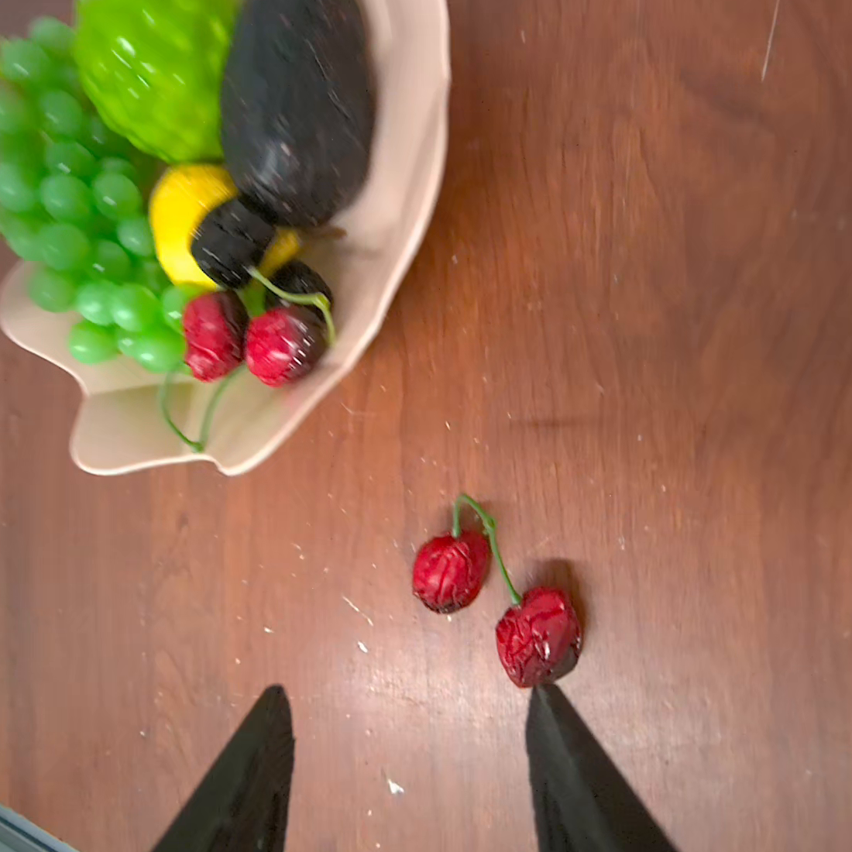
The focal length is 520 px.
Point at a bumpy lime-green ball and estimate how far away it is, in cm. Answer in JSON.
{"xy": [157, 16], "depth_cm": 19.5}
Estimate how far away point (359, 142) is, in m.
0.199
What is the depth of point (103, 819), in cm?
32.8
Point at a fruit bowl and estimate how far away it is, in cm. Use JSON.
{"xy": [121, 436], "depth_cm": 23.1}
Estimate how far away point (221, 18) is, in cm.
20.4
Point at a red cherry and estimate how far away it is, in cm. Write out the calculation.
Location: (451, 565)
Edge pixels: (451, 536), (451, 611)
Apparent span = 611 − 536 = 75 px
Actual span ≈ 2.7 cm
Depth = focal length × actual span ÷ apparent span = 520 × 2.7 ÷ 75 = 18.7 cm
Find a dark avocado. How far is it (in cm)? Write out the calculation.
Location: (297, 77)
Edge pixels: (221, 95), (373, 95)
Apparent span = 373 − 221 = 152 px
Actual span ≈ 5.6 cm
Depth = focal length × actual span ÷ apparent span = 520 × 5.6 ÷ 152 = 19.2 cm
